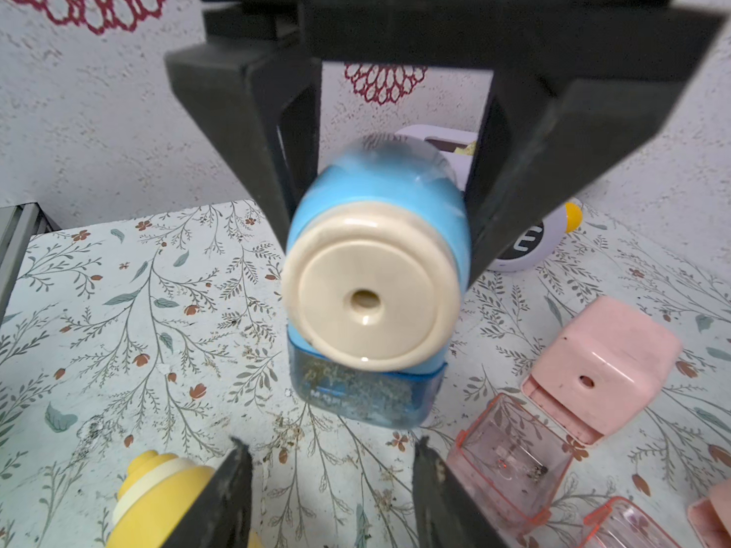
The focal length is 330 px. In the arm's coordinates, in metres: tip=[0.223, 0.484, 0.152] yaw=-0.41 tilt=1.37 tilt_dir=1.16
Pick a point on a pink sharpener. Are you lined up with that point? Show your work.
Pink sharpener: pixel (602, 369)
Spot straight below the gripper: below the picture
Error right in the picture ~ 0.159 m
Error up in the picture ~ 0.081 m
Picture right, in the arm's axes = (cos(yaw), sin(yaw)) = (cos(-0.41), sin(-0.41)) = (0.917, -0.399)
Picture up, in the arm's axes = (-sin(yaw), cos(yaw)) = (0.399, 0.917)
Move = error right * picture right + error up * picture up = 0.159 * (0.917, -0.399) + 0.081 * (0.399, 0.917) = (0.178, 0.011) m
Target = tip + move = (0.223, 0.484) + (0.178, 0.011) = (0.401, 0.495) m
Length of the move = sqrt(0.178**2 + 0.011**2) = 0.178 m
Lined up (within 0.02 m)? 0.178 >= 0.02, so no
